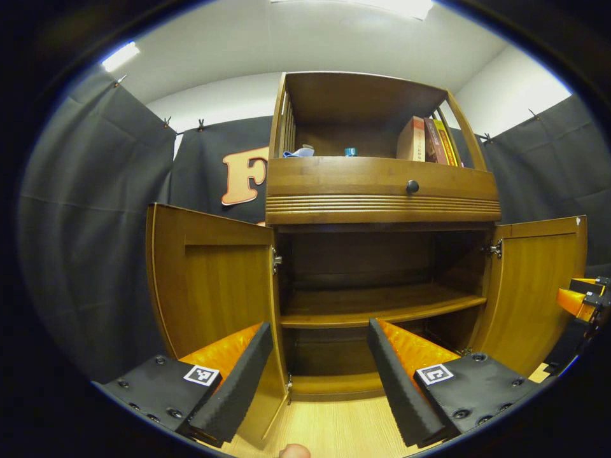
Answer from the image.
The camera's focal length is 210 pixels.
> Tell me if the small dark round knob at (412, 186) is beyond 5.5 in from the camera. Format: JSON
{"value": true}
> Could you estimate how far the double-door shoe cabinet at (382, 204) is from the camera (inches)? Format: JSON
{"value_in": 14.1}
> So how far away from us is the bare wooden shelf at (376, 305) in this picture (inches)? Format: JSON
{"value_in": 19.1}
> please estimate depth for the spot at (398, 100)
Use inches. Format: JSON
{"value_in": 23.0}
